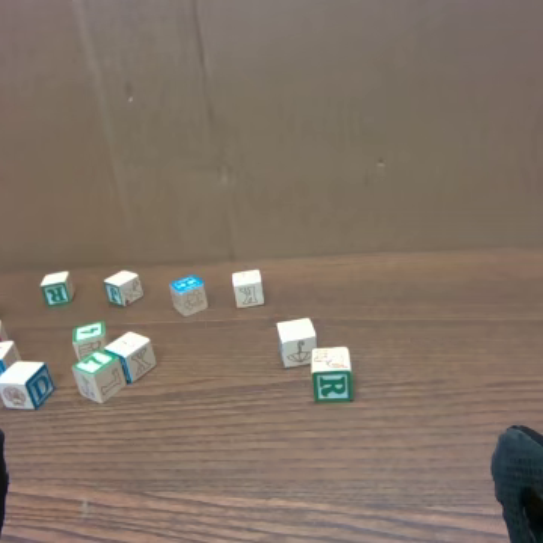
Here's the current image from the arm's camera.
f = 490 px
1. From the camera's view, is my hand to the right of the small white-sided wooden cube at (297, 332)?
No.
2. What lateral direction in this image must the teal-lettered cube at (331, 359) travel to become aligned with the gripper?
Left.
